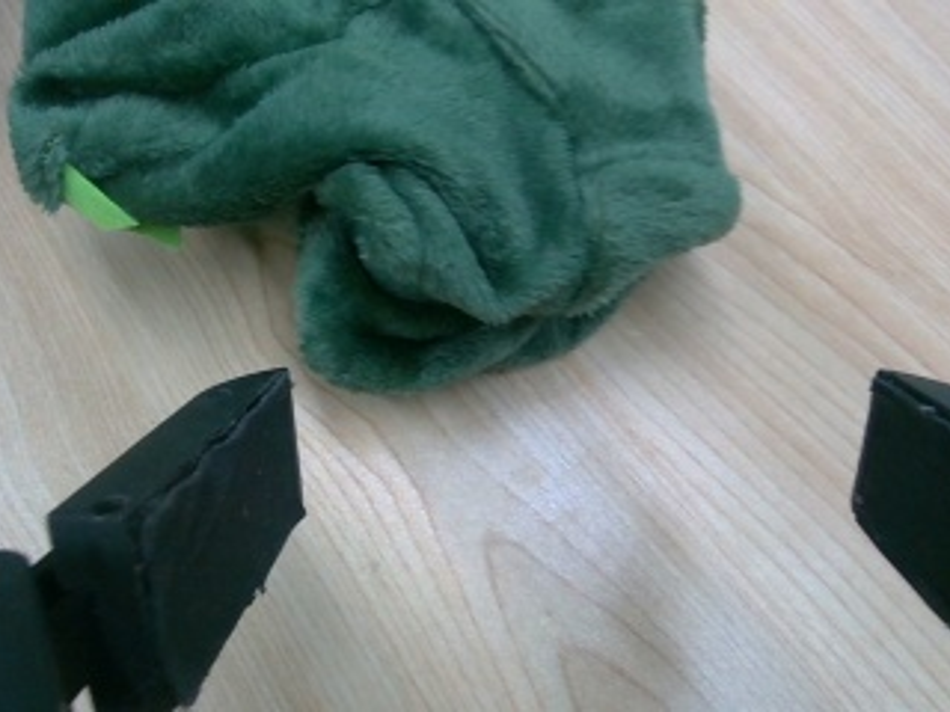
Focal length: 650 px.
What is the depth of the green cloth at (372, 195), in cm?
13.4
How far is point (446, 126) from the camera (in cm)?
11.9
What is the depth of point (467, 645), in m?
0.133
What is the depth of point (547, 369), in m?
0.161
